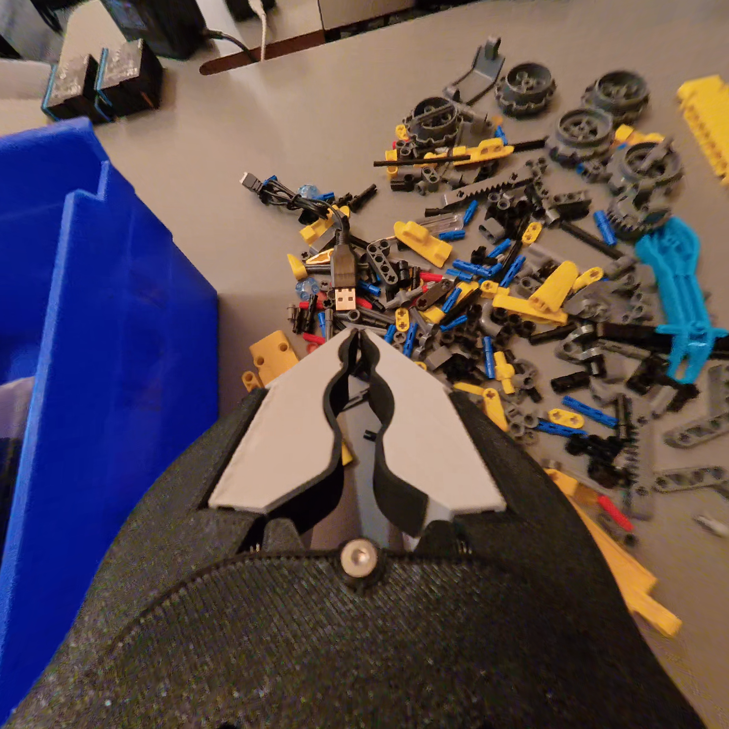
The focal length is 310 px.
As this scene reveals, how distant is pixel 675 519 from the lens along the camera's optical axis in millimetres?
139

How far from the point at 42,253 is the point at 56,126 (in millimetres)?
79

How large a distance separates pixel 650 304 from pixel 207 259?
269mm

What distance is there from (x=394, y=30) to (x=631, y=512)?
386 mm

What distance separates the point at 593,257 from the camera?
18.1 cm

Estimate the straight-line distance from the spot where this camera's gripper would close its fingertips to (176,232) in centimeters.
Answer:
18.0

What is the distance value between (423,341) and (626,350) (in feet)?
0.341

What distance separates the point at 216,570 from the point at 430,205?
0.727ft

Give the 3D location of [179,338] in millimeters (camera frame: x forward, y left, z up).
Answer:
(152, 92, 13)

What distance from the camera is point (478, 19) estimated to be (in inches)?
9.95

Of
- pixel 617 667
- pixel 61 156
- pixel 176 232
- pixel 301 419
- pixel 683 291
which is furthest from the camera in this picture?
pixel 176 232

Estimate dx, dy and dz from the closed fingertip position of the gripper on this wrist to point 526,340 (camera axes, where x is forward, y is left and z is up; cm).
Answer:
(1.9, -9.1, -0.1)

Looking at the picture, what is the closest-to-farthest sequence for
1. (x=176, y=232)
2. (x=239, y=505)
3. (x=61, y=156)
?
(x=239, y=505), (x=61, y=156), (x=176, y=232)

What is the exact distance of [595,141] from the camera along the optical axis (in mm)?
186

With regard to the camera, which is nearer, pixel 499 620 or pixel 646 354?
pixel 499 620

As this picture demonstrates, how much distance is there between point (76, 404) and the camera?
9.2 cm

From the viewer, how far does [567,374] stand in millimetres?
159

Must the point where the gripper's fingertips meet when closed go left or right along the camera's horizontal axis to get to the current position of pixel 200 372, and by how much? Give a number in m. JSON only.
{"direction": "left", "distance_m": 0.090}

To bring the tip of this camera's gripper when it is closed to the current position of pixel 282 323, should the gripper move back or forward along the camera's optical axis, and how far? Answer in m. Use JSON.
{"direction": "forward", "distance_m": 0.043}

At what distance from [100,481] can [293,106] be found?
0.963 ft

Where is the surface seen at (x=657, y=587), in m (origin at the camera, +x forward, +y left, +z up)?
(0.133, -0.127, -0.097)

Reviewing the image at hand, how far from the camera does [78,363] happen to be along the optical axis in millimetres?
95

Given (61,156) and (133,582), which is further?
(61,156)

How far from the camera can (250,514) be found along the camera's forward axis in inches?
2.46

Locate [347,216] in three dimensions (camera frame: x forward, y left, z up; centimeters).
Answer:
(20.9, 1.2, 10.2)

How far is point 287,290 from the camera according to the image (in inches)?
7.94
